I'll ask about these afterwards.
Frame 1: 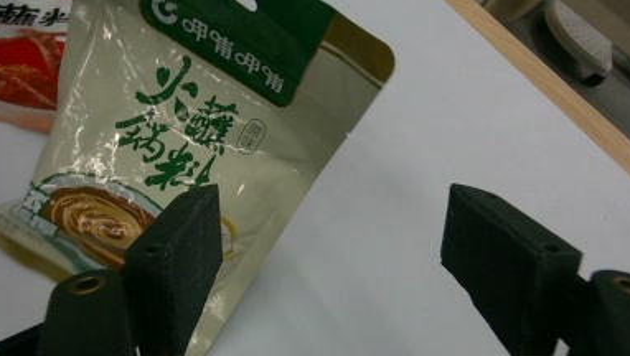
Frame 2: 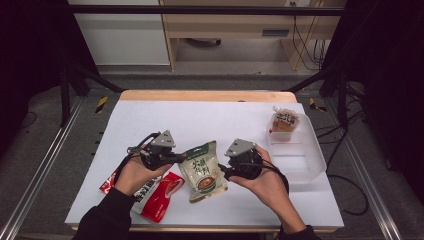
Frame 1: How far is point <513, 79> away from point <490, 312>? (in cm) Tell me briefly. approx 34.0 cm
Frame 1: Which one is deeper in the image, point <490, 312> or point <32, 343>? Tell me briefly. Point <490, 312>, it's more distant.
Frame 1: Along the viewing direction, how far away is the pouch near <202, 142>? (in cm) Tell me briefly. It's about 16.3 cm away.
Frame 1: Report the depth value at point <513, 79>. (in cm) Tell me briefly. Depth: 35.8 cm.
